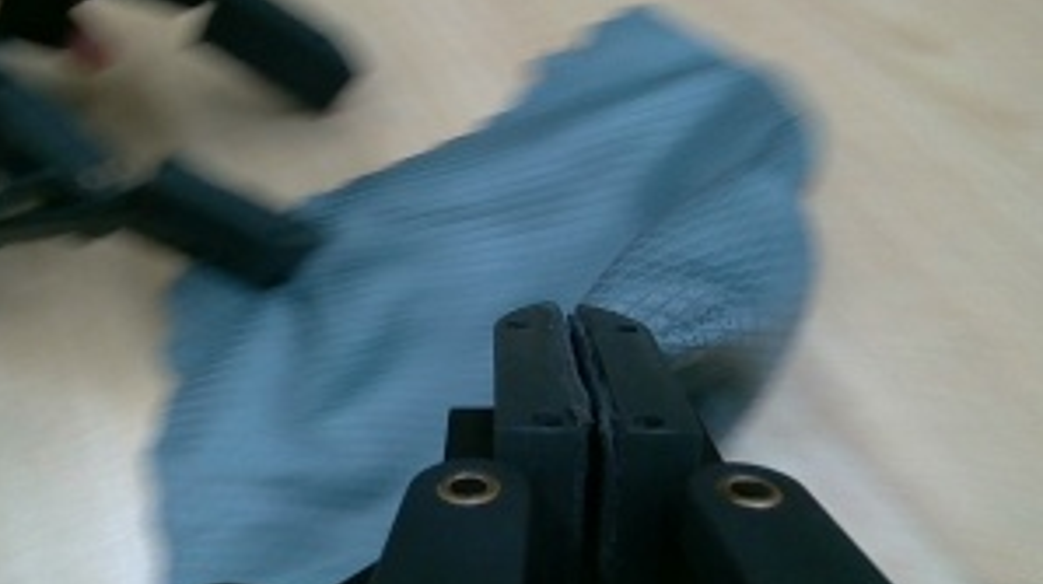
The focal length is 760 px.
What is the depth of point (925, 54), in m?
0.229
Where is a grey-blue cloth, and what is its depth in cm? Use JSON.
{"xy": [610, 201], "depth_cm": 19.1}
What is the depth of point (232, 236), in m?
0.167
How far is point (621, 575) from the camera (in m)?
0.082
